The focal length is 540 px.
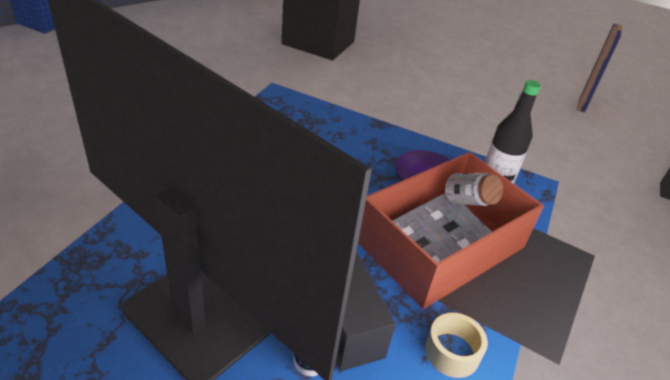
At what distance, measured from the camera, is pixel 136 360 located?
0.85 meters

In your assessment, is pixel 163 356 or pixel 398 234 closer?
pixel 163 356

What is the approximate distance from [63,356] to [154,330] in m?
0.14

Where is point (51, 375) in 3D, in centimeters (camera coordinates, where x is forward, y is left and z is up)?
(82.2, 42.9, -28.0)

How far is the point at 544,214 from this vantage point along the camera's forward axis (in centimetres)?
122.4

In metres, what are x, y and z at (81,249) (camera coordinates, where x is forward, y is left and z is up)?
(1.012, 0.473, -0.111)

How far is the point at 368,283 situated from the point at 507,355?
10.99 inches

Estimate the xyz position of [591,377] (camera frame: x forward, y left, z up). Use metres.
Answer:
(1.729, -0.828, -0.606)

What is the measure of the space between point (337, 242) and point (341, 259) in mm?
21

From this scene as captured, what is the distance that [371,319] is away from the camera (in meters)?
0.84

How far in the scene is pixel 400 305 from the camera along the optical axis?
0.99m

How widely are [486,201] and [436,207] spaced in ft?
0.37

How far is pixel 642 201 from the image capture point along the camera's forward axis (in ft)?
8.09

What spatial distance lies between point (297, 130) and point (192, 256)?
0.35 meters

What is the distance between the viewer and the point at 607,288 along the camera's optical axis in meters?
2.03

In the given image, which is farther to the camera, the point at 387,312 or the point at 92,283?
the point at 92,283

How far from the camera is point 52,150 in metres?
2.31

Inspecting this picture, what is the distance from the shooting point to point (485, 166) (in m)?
1.14

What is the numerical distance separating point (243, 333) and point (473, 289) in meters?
0.44

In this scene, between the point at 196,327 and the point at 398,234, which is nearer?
the point at 196,327

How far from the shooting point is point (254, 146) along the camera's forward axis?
56.8 centimetres
